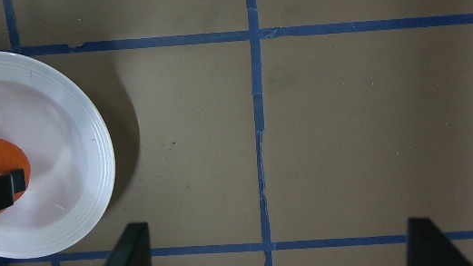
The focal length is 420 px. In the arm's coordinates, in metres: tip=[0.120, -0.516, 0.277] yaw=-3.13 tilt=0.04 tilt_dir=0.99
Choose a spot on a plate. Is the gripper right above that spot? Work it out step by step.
Plate: pixel (9, 97)
Going straight down, the gripper lands at: (262, 93)
Gap right in the picture ≈ -0.260 m
Gap up in the picture ≈ 0.003 m
Picture right, in the arm's axes = (cos(yaw), sin(yaw)) = (cos(-3.13), sin(-3.13)) = (-1.000, -0.012)
Picture up, in the arm's axes = (-sin(yaw), cos(yaw)) = (0.012, -1.000)
Move = gap right × picture right + gap up × picture up = -0.260 × (-1.000, -0.012) + 0.003 × (0.012, -1.000) = (0.260, 0.000) m
New position = tip + move = (0.120, -0.516) + (0.260, 0.000) = (0.380, -0.516) m
Length of the move = √(0.260² + 0.000²) = 0.260 m
Lined up (within 0.02 m)? 0.260 ≥ 0.02, so no
